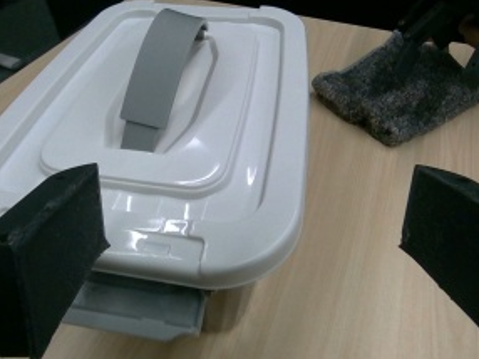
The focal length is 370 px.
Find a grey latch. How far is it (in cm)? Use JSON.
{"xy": [178, 27], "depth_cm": 19.8}
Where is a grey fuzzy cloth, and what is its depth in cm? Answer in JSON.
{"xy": [397, 109], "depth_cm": 38.0}
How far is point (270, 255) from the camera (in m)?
0.142
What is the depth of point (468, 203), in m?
0.078
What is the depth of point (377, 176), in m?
0.345
